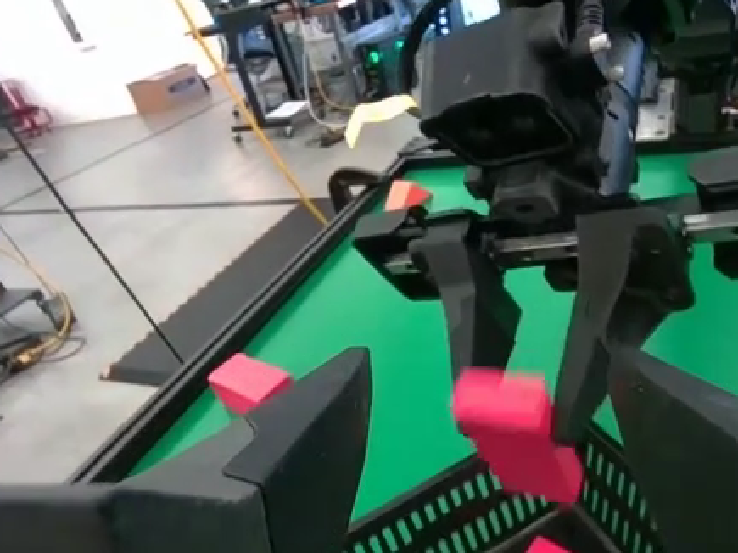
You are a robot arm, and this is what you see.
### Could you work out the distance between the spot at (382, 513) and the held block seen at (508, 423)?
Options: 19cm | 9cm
9cm

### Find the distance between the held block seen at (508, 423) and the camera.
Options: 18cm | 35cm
18cm

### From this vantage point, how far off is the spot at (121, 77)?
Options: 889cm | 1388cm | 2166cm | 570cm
570cm

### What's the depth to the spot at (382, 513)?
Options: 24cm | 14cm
24cm

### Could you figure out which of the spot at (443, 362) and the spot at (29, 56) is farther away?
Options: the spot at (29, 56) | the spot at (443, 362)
the spot at (29, 56)

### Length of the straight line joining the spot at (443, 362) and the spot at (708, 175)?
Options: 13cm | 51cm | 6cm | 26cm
26cm

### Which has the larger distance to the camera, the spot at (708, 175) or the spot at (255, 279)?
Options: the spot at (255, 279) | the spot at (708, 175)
the spot at (255, 279)

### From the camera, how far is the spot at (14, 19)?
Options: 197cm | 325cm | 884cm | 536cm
536cm

